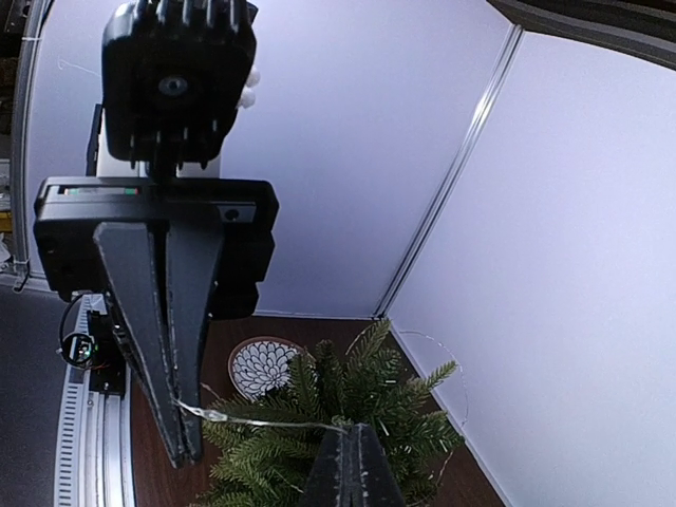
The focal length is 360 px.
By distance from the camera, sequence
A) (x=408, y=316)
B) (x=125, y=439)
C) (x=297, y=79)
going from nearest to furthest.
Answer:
(x=125, y=439) < (x=297, y=79) < (x=408, y=316)

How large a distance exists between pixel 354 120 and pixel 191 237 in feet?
2.330

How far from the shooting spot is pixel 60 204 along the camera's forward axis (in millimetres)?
98

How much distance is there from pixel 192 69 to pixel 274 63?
65.5cm

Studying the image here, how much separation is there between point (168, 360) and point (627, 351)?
71.3cm

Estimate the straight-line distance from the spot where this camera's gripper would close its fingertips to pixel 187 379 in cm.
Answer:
5.1

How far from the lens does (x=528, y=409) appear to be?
0.652 meters

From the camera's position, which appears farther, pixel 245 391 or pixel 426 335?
pixel 426 335

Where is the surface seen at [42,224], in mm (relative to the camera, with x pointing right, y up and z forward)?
(-101, 9, 91)

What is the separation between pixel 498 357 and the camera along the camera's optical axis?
29.54 inches

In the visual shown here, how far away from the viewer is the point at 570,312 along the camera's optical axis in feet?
2.004

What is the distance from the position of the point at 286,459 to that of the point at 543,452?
61.6cm

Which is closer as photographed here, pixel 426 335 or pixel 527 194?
pixel 527 194

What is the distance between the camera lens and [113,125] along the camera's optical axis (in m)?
0.077

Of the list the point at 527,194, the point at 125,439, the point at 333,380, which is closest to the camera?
the point at 333,380

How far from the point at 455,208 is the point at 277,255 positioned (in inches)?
19.00

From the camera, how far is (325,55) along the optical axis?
0.656m

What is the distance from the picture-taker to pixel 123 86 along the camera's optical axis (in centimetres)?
6.6

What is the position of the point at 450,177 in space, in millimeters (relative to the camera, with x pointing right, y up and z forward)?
(292, 198, 933)

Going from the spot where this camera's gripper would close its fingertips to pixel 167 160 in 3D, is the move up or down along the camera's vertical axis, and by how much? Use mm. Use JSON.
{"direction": "up", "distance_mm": 82}

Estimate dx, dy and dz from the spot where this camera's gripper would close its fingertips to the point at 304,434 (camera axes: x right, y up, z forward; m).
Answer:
(-0.033, -0.094, 0.171)

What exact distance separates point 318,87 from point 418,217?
466 mm

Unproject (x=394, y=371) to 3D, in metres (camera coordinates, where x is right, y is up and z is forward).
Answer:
(0.044, -0.103, 0.293)

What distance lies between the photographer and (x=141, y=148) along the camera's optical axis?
0.294 ft

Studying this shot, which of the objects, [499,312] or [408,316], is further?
[408,316]

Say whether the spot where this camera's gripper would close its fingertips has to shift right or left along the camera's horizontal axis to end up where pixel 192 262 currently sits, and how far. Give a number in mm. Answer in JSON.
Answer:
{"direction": "left", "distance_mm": 51}

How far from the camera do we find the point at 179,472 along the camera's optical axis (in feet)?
1.495
